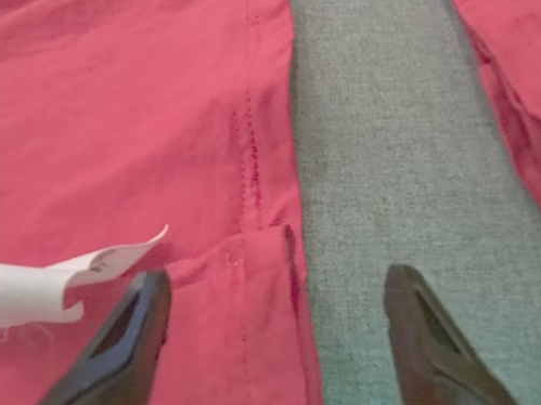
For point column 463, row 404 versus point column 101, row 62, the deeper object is point column 101, row 62.
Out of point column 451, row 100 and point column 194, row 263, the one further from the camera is point column 451, row 100.
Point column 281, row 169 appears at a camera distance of 15 cm.
